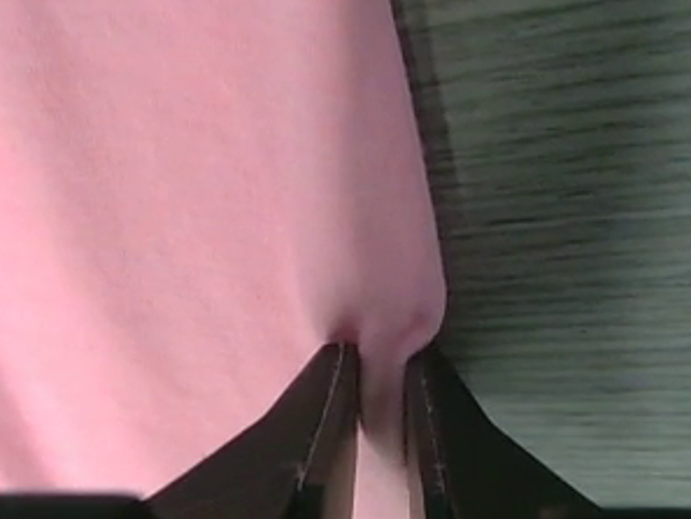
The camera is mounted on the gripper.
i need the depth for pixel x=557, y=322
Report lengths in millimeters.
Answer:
Its depth is about 137 millimeters.
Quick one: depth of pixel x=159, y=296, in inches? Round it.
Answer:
6 inches from the camera.
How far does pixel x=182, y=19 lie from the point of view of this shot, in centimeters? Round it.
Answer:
Somewhere near 13 centimeters.
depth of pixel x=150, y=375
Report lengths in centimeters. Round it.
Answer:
Maybe 17 centimeters.
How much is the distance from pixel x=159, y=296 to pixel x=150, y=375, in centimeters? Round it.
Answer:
~2 centimeters
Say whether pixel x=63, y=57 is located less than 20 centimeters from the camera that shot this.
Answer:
Yes
